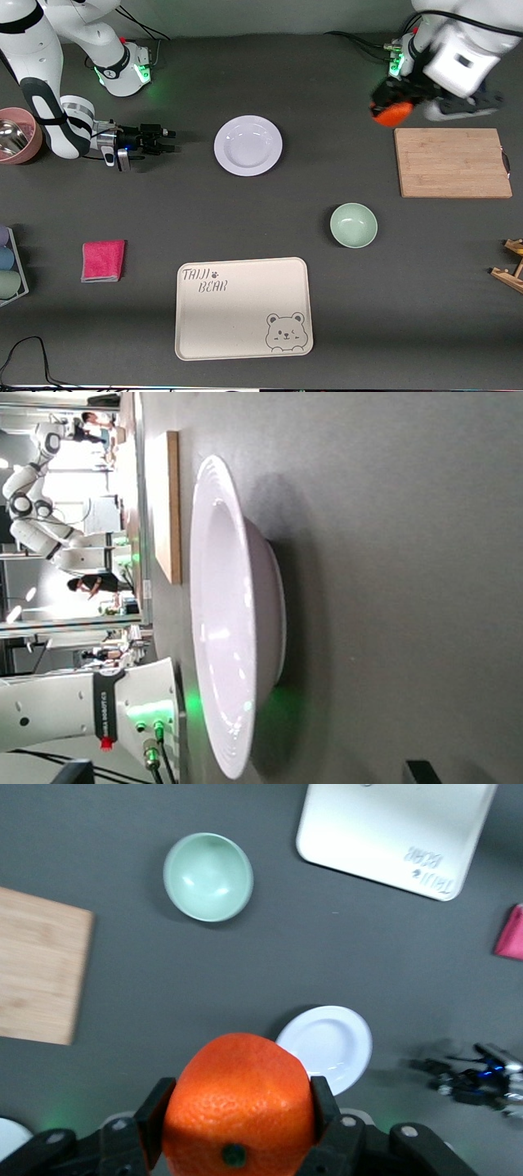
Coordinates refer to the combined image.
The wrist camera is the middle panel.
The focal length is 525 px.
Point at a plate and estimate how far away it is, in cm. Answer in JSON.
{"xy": [236, 629], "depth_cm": 38.8}
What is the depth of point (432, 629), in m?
0.17
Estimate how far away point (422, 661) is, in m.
0.18
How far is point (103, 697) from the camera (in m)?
0.90
